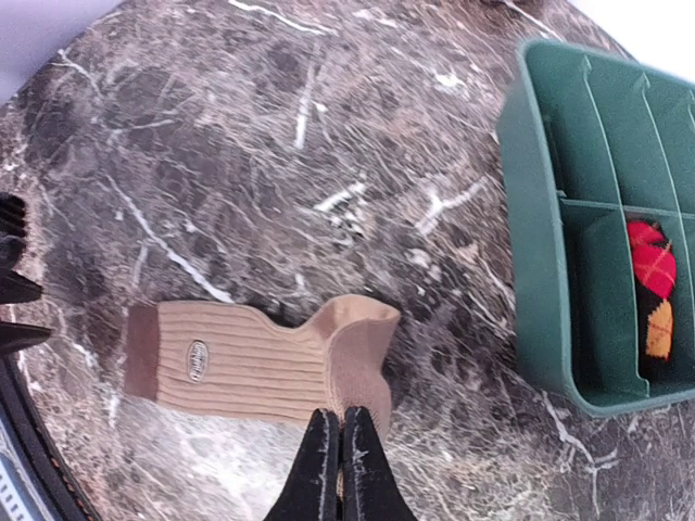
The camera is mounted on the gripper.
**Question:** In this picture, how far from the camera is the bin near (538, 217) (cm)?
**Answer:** The depth is 19.0 cm.

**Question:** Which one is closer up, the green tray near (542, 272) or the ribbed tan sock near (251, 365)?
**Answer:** The green tray, I think.

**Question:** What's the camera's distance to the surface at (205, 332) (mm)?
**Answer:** The camera is 246 mm from the surface at (205, 332).

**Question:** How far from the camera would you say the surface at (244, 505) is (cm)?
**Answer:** 21.5 cm, roughly.

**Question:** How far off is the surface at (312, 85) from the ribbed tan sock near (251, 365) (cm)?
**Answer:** It comes to 22.8 cm.

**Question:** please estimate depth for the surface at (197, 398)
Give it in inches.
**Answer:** 9.2 in or so.

